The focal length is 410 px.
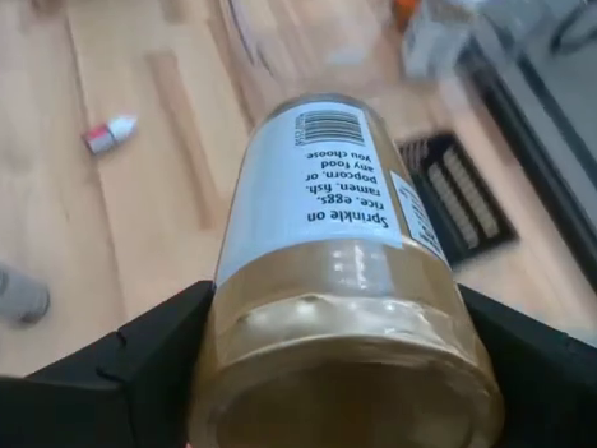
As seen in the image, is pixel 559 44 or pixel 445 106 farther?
pixel 559 44

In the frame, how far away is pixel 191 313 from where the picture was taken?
85mm

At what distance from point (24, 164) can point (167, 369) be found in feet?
1.187

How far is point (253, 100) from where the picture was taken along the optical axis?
1.332ft

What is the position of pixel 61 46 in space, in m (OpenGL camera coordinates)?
(-0.234, 0.175, -0.405)

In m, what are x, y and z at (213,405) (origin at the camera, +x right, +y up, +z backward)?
(-0.014, -0.031, -0.069)

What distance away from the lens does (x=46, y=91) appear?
384mm

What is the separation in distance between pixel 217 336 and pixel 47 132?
378 mm

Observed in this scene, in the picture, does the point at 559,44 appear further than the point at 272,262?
Yes

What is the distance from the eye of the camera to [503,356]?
0.251ft

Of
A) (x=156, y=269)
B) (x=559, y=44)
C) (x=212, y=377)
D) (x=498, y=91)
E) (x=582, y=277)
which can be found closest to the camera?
(x=212, y=377)

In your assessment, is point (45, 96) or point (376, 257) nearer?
point (376, 257)

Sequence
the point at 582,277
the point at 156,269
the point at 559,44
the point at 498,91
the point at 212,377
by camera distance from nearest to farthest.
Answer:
1. the point at 212,377
2. the point at 156,269
3. the point at 582,277
4. the point at 498,91
5. the point at 559,44

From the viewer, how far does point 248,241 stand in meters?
0.085

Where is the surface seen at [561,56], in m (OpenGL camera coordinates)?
(1.064, 0.675, -1.664)

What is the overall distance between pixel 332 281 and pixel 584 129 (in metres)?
1.847

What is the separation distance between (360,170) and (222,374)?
5.4 cm

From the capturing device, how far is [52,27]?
0.412 metres

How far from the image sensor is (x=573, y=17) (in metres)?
1.701

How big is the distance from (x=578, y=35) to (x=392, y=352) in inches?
83.14

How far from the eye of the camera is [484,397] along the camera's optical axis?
2.75 inches

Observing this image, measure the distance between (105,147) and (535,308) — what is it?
400mm

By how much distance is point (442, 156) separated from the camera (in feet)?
1.189
